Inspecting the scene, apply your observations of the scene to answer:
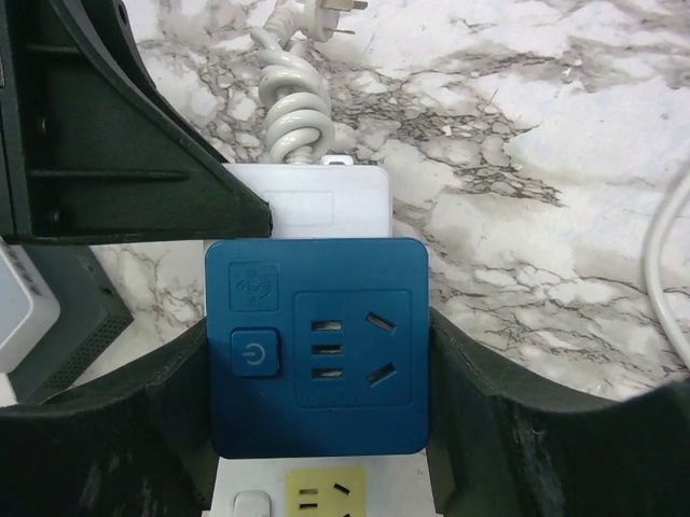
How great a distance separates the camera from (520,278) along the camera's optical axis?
255 millimetres

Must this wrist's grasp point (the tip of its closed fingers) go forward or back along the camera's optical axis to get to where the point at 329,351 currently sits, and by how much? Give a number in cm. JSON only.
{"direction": "back", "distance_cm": 3.8}

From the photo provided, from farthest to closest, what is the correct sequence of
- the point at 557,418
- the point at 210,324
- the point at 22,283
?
1. the point at 22,283
2. the point at 210,324
3. the point at 557,418

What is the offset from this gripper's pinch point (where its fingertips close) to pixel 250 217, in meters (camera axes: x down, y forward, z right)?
(-0.037, 0.013, -0.032)

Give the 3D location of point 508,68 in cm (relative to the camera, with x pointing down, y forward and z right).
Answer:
(-13.6, 29.4, 11.2)

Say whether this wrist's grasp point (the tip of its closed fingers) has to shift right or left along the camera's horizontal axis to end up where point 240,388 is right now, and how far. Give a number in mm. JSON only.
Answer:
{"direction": "left", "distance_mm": 22}

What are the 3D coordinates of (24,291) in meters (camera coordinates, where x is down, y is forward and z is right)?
(0.022, 0.310, -0.241)

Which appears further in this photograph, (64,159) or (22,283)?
(22,283)

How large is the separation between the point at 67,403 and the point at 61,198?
0.103 meters

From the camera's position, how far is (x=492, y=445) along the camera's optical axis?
0.252 feet

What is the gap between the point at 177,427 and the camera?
0.091 metres

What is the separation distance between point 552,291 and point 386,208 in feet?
0.435

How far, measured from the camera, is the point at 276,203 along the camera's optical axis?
17.1cm

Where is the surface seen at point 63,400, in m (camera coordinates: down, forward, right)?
(0.025, 0.075, -0.051)

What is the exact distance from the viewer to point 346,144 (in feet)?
1.037

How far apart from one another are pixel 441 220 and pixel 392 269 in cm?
18.0

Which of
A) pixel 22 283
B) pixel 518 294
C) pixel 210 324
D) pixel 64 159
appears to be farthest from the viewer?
pixel 22 283

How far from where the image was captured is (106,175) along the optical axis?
145 mm

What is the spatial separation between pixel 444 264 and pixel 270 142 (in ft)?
0.461

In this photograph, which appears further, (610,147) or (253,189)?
(610,147)

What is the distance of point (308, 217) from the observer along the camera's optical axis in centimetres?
17.3

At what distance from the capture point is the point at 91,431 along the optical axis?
60mm

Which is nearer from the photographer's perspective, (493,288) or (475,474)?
(475,474)

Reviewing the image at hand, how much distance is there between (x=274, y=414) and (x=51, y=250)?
32.9cm

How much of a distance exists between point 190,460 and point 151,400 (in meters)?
0.029

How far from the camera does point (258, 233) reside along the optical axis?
0.164m

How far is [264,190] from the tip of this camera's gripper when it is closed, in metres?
0.060
